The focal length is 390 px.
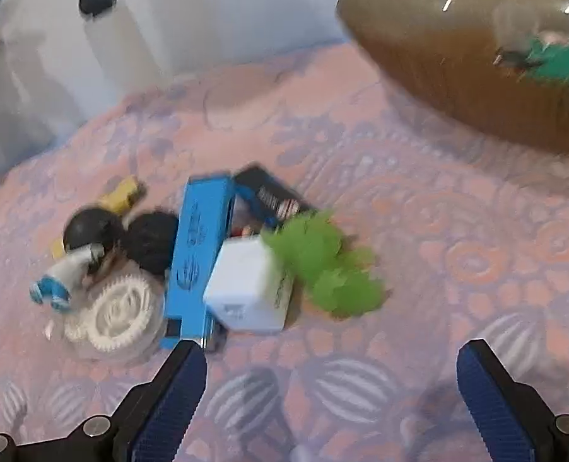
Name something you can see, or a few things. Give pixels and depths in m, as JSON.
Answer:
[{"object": "fuzzy green toy", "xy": [324, 261], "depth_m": 0.141}, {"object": "ribbed brown bowl", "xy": [545, 111], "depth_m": 0.111}, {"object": "small white-and-blue figurine", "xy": [63, 278], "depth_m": 0.176}]

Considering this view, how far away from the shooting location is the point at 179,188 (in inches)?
9.63

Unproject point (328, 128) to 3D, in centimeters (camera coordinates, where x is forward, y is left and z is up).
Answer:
(23.8, -2.7, 6.4)

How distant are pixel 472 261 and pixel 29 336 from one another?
0.819 ft

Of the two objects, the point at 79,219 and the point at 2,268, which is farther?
the point at 2,268

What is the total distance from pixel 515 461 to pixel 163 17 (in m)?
0.445

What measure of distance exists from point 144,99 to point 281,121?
14.9 cm

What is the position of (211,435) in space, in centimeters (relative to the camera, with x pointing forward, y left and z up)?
(13.1, 2.9, -7.7)

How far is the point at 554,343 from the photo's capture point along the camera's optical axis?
0.357 ft

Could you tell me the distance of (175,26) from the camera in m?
0.366

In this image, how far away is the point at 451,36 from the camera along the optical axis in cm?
24.9

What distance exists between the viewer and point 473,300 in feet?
0.435

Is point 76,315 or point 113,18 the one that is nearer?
point 76,315

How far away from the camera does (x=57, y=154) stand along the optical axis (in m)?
0.337

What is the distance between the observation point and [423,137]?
20.4 cm

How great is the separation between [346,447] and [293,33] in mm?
383

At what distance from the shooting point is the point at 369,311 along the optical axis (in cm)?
14.6

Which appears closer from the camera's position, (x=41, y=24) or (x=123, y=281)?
(x=123, y=281)
